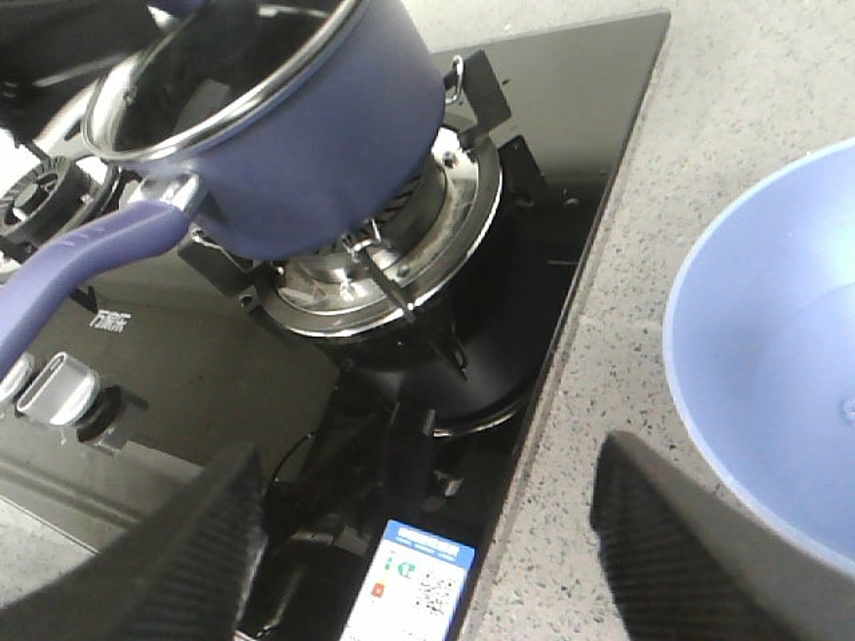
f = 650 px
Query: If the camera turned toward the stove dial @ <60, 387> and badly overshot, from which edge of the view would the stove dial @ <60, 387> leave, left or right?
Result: Right.
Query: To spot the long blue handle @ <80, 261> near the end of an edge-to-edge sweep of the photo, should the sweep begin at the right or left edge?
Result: Right.
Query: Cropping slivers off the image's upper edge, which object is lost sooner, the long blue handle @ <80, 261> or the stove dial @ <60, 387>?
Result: The long blue handle.
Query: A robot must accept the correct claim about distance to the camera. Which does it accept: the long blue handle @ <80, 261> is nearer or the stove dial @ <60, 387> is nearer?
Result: The long blue handle is nearer.
